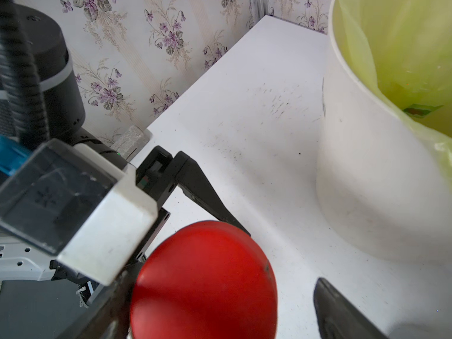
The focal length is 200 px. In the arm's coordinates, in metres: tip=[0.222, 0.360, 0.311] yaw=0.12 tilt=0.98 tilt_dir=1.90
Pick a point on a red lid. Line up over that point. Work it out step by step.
Red lid: pixel (204, 299)
Going straight down, the gripper lands at: (222, 289)
Gap right in the picture: about -0.005 m
Gap up in the picture: about -0.003 m
Picture right, in the arm's axes = (cos(yaw), sin(yaw)) = (cos(0.12), sin(0.12)) = (0.993, 0.120)
Picture up, in the arm's axes = (-sin(yaw), cos(yaw)) = (-0.120, 0.993)
Move = gap right * picture right + gap up * picture up = -0.005 * (0.993, 0.120) + (-0.003) * (-0.120, 0.993) = (-0.005, -0.004) m
New position = tip + move = (0.222, 0.360) + (-0.005, -0.004) = (0.217, 0.356) m
Length of the move = sqrt((-0.005)^2 + (-0.004)^2) = 0.006 m
Lined up before moving (within 0.02 m)? 0.006 < 0.02, so yes
